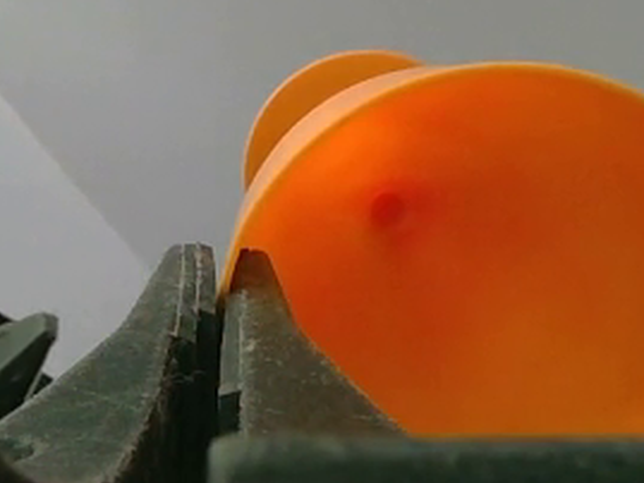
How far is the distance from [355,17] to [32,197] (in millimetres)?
475

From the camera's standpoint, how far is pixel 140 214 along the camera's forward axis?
1.06m

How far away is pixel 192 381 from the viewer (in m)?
0.10

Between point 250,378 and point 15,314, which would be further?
point 15,314

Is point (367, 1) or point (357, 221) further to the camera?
point (367, 1)

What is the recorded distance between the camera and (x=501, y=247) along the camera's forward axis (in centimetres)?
19.3

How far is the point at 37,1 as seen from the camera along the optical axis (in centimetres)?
93.9

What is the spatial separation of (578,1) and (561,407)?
0.55 meters

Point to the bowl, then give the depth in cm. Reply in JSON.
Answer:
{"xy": [544, 266], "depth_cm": 18.9}

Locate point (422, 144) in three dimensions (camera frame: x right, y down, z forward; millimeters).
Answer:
(20, -20, 191)

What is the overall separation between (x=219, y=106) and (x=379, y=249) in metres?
0.73

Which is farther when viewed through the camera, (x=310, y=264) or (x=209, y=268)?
(x=310, y=264)

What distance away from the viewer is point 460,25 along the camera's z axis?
72.7 centimetres

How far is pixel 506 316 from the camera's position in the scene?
193mm

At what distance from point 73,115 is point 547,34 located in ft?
1.79

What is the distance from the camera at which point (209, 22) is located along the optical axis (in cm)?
84.5

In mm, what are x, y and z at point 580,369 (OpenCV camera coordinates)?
(49, 24, 184)

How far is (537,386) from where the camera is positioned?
0.616 feet
